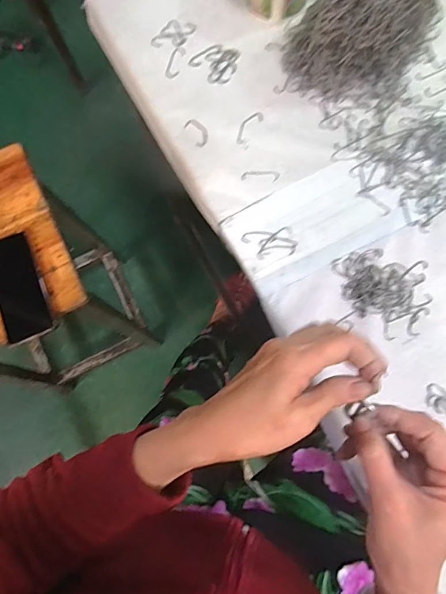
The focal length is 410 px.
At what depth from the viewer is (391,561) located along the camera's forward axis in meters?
0.256

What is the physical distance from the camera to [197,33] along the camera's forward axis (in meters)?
0.537

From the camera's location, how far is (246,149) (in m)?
0.489

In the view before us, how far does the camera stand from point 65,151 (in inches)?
58.38

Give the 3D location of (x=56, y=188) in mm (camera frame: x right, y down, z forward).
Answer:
(-572, -374, 1427)

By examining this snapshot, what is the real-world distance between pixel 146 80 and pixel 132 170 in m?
0.983

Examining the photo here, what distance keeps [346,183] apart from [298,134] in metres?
0.082

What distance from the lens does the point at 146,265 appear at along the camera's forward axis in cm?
127.4

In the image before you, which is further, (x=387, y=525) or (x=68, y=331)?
(x=68, y=331)

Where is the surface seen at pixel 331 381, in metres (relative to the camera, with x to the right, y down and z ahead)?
(0.071, 0.055, 0.272)

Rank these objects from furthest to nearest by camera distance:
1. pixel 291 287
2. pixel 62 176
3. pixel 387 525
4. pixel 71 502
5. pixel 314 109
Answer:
pixel 62 176 → pixel 314 109 → pixel 291 287 → pixel 71 502 → pixel 387 525

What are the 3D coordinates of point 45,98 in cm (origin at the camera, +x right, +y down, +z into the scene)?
(-65.4, -73.0, 152.6)

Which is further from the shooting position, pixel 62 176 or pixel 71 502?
pixel 62 176

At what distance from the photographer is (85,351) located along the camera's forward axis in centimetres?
123.3

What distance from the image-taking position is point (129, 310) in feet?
3.726

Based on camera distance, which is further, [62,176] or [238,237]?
[62,176]

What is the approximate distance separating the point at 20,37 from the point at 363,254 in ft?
5.655

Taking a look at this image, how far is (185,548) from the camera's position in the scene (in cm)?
38.6

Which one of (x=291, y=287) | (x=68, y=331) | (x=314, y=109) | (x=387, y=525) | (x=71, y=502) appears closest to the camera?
(x=387, y=525)

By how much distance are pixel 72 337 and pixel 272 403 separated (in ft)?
3.608

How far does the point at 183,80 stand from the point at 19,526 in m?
0.496

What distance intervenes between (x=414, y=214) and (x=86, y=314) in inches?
38.93

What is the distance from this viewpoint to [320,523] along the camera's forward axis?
0.480 m
